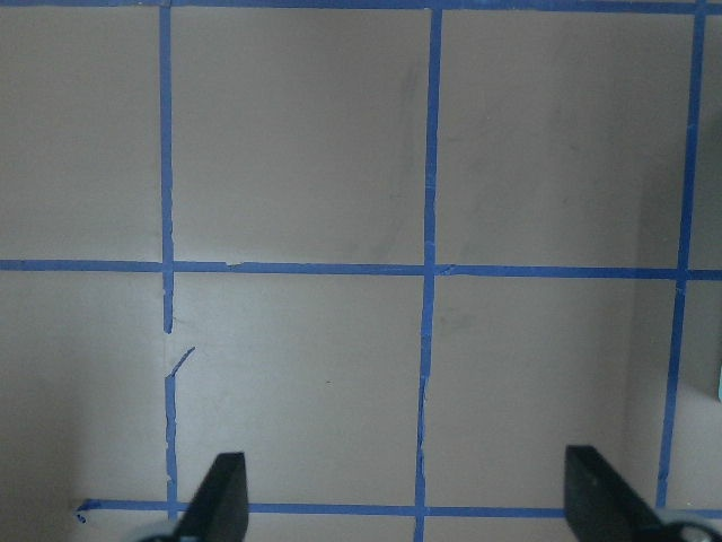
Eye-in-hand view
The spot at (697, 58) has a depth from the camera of 18.6 inches.
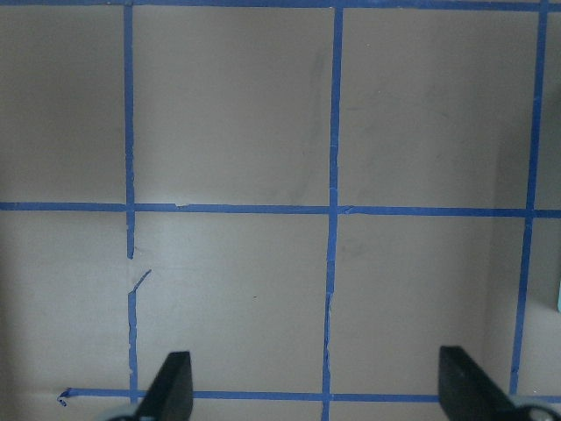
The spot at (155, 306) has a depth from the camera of 20.1 inches.
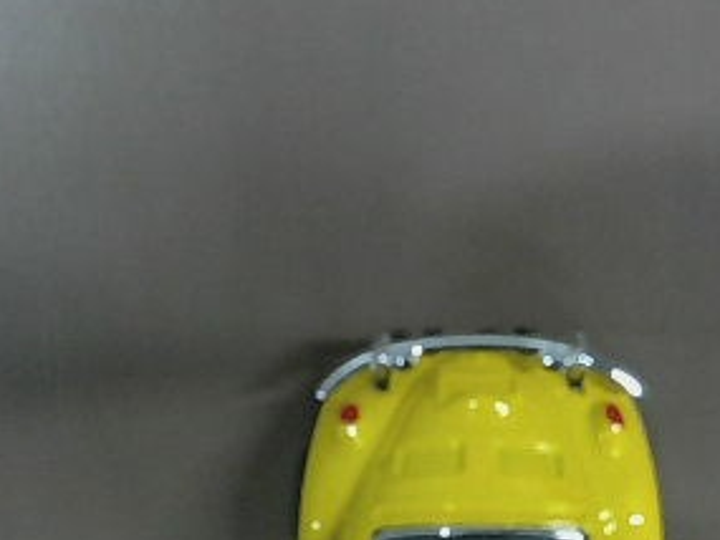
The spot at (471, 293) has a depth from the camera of 6.3 inches.
